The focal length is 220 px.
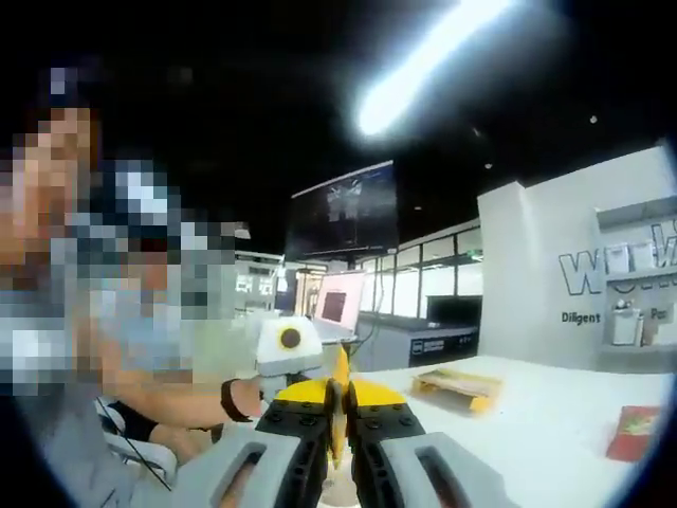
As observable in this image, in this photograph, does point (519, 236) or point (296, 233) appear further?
point (519, 236)

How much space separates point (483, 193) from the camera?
252.4cm

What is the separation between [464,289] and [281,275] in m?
3.797

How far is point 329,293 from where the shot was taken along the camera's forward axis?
37.86 inches

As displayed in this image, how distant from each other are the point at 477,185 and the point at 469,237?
118.0 cm

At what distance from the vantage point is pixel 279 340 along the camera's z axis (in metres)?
0.230

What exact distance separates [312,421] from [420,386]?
0.604 meters

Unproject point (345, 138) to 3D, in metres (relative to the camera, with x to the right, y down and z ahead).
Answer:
(0.049, -1.528, 2.150)

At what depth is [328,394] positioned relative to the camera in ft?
0.312

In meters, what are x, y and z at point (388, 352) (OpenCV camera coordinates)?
(0.559, 0.906, 2.473)

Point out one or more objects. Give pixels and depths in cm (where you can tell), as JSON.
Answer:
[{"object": "laptop", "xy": [336, 309], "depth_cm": 88.3}, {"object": "dark wall screen", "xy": [345, 212], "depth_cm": 84.6}, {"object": "pouch", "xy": [340, 365]}, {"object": "yellow tray", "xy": [453, 384], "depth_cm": 48.0}]

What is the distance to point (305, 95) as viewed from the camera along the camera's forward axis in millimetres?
1593

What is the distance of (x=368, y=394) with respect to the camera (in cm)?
8.7

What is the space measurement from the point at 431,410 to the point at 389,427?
511 millimetres

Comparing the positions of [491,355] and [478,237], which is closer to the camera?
[491,355]

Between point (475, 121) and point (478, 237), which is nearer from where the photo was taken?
point (475, 121)

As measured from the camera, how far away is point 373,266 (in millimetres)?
5852

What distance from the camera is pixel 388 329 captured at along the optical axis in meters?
2.576
